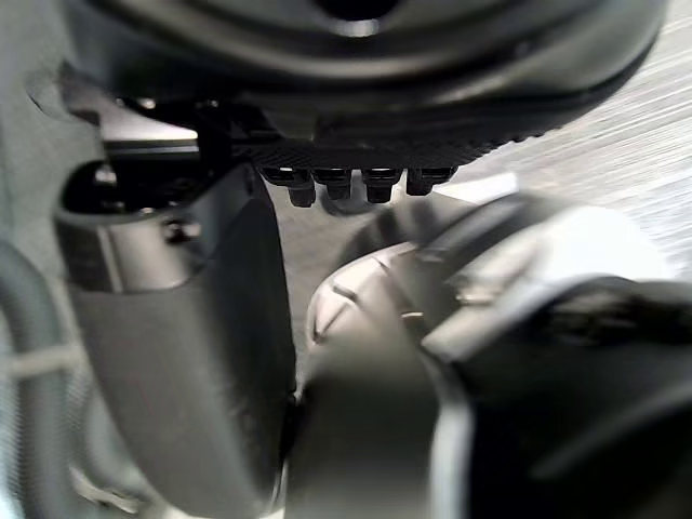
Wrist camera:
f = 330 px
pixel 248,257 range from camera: 6.2 cm
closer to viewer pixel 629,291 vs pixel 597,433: pixel 597,433
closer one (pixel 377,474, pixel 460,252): pixel 377,474
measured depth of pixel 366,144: 6.4 cm
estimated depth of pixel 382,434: 6.0 cm
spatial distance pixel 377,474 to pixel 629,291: 8.8 cm
